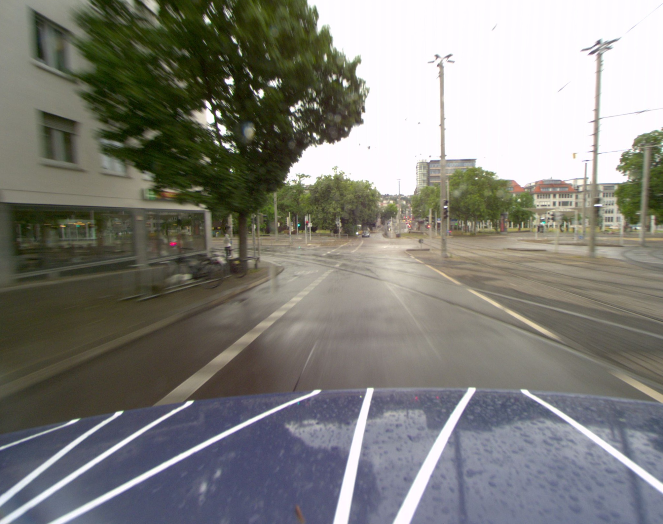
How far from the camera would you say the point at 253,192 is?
1236 centimetres

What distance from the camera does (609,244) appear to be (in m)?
27.9

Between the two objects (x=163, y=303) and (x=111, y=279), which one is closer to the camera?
(x=163, y=303)

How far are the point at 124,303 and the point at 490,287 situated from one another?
29.2 ft

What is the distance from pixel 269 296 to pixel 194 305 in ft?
6.31

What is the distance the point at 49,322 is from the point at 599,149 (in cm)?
2192

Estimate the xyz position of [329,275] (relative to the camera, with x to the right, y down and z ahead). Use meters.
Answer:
(0.01, 0.51, 12.40)

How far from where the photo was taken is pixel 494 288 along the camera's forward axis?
7.58 m

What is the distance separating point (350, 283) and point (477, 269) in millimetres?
5301

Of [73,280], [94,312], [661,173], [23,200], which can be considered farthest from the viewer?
[661,173]

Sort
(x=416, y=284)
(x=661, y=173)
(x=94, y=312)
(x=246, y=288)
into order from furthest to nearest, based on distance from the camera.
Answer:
(x=661, y=173), (x=246, y=288), (x=416, y=284), (x=94, y=312)

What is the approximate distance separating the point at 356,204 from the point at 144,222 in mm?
48429

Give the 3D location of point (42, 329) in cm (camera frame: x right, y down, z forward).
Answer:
(-497, 113, 613)

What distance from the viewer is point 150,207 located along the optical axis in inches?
595

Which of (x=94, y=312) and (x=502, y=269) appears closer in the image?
(x=94, y=312)

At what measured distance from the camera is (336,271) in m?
13.7

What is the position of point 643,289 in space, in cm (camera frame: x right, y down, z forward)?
(796, 74, 674)

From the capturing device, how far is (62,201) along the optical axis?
1154 centimetres

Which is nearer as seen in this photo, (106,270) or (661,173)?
(106,270)

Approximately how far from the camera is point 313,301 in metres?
7.85

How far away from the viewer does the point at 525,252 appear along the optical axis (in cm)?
2000

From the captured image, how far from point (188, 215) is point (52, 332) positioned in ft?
45.6

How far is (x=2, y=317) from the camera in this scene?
7.09 m
